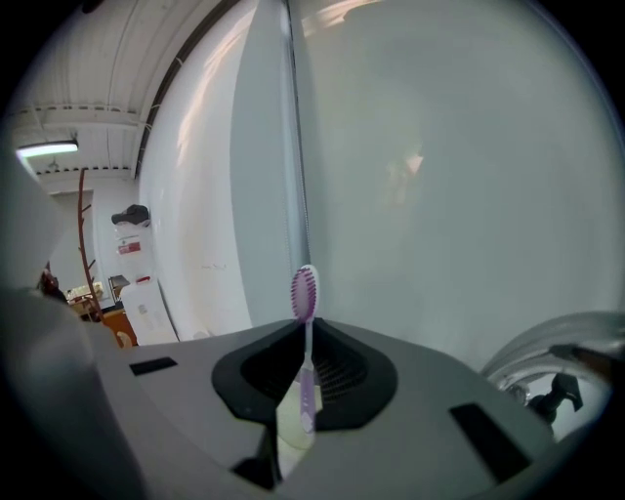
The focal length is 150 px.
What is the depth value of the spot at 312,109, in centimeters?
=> about 26.8 centimeters
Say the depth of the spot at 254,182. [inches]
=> about 8.7 inches
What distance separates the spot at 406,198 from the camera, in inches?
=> about 8.8 inches
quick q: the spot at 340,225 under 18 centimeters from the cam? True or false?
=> false
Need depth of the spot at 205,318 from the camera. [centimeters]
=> about 32.5 centimeters
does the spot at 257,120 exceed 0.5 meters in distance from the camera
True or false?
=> false
